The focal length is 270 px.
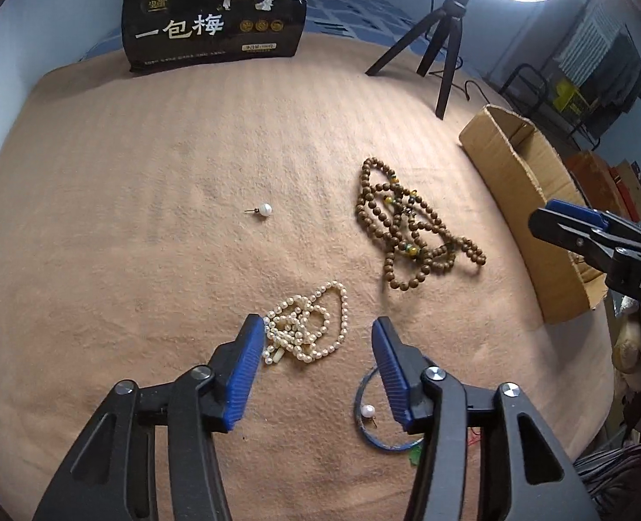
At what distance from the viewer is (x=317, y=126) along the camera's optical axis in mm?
236

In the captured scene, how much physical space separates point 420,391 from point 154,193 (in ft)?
0.686

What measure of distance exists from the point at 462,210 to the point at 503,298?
0.096 meters

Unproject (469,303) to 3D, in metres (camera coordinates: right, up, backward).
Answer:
(0.123, -0.036, -0.196)

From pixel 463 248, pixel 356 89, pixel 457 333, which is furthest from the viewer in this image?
pixel 356 89

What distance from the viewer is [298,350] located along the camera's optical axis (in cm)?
15.2

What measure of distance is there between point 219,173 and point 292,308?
0.390 feet

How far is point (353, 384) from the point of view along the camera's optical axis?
0.506 ft

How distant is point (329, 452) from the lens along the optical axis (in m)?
0.135

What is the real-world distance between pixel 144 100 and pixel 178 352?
0.266 metres

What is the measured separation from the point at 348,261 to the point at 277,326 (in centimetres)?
6.7

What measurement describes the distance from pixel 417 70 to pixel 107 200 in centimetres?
48.8

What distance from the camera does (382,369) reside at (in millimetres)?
97

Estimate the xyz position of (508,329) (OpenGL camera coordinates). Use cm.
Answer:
(17.3, -6.5, -19.6)

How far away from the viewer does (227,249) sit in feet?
0.560

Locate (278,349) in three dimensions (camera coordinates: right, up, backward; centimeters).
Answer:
(-2.5, -5.3, -15.3)

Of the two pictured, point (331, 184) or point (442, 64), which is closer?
point (331, 184)

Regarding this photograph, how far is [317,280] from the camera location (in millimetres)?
176

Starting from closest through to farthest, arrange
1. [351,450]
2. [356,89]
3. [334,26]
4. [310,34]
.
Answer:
[351,450], [356,89], [310,34], [334,26]

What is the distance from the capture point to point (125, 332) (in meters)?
0.133

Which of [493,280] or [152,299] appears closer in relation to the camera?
[152,299]

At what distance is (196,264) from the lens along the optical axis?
16.1 centimetres

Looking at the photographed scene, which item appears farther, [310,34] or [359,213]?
[310,34]
